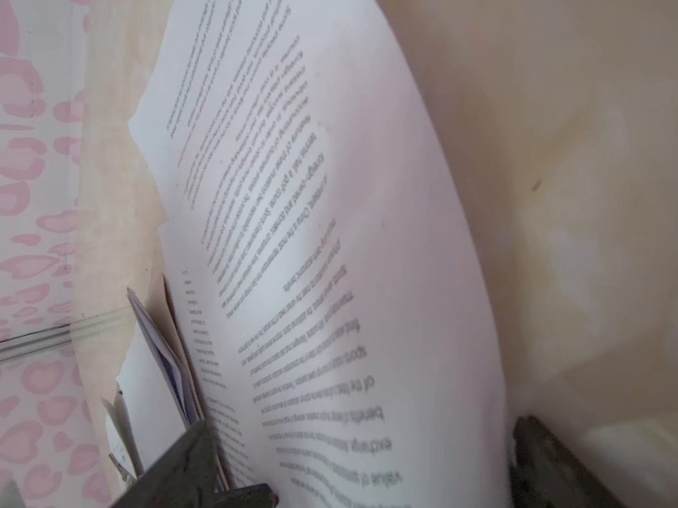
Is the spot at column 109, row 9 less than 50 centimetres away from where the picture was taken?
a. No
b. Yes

b

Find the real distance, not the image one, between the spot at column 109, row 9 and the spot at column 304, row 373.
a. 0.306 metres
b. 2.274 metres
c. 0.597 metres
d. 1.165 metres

a

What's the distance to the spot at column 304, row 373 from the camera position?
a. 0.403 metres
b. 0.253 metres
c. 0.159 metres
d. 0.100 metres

c

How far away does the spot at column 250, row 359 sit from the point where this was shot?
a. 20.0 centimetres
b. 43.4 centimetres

a

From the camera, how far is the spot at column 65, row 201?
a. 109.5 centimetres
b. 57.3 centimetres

b

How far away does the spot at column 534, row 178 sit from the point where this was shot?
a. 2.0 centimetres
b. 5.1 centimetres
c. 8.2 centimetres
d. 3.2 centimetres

c

